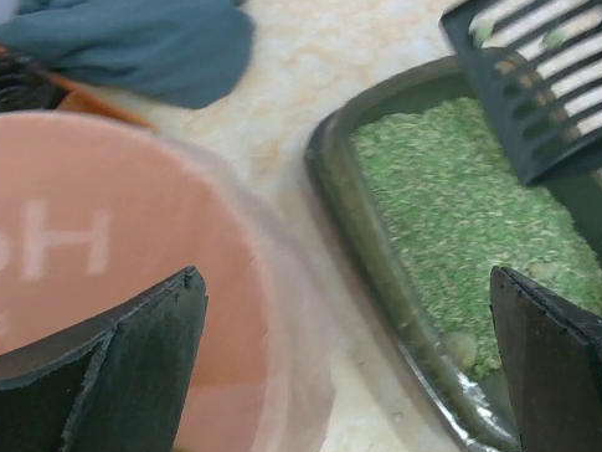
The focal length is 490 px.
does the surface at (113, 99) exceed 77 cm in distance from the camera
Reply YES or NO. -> NO
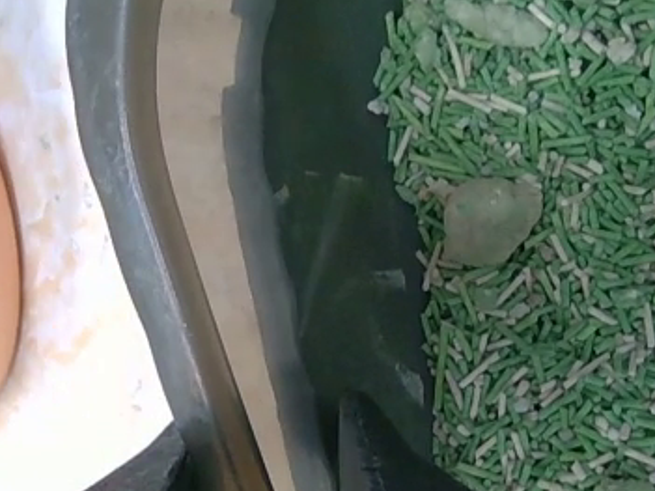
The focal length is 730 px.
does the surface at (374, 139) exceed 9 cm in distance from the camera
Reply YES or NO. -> YES
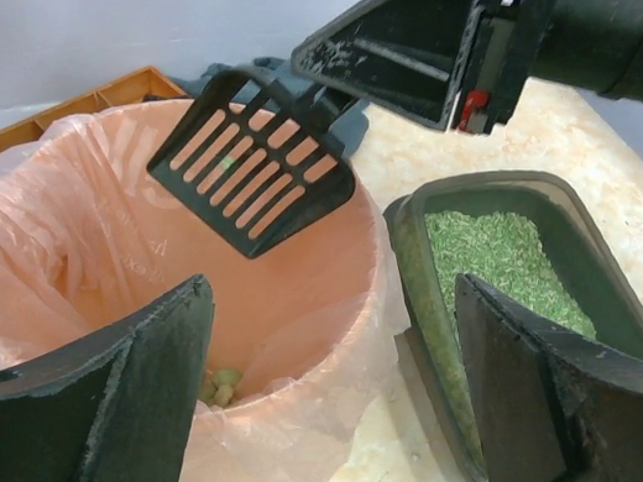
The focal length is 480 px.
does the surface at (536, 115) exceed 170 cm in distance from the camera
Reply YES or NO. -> NO
